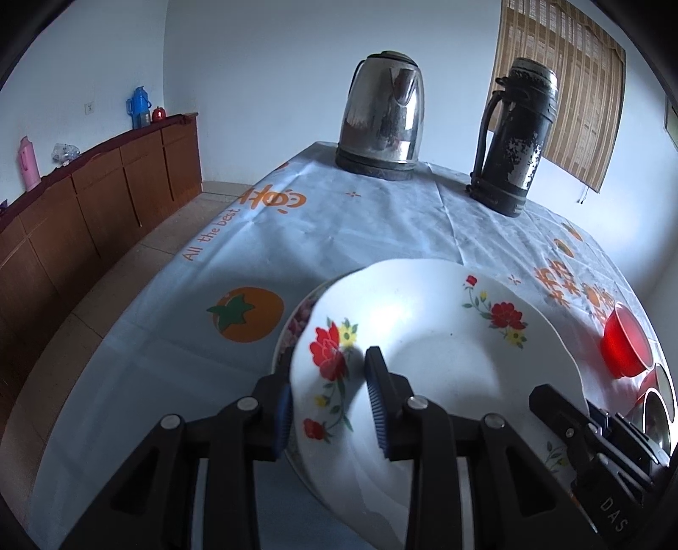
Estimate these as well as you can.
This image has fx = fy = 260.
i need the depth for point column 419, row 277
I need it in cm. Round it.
16 cm.

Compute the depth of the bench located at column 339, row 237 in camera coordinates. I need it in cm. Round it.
27 cm.

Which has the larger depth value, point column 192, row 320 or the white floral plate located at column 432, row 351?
Point column 192, row 320.

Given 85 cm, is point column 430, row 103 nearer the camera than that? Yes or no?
No.

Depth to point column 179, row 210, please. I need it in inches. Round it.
73 in.

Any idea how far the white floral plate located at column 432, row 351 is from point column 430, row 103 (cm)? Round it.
172 cm.

